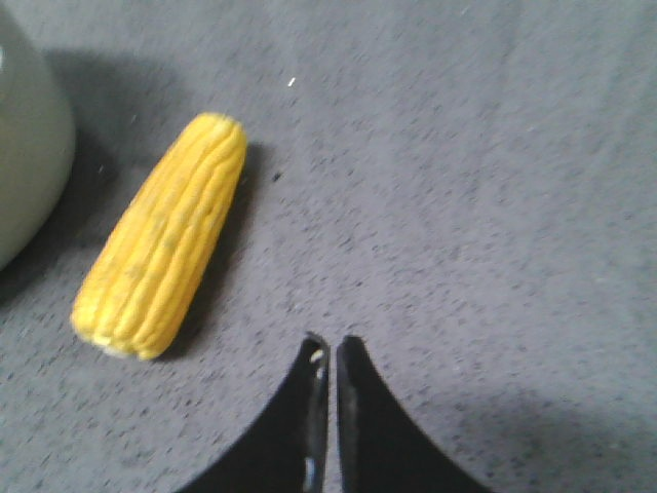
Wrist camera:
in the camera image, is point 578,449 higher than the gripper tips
No.
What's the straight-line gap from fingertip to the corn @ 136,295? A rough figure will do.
About 6 inches.
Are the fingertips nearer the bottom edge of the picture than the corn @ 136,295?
Yes.
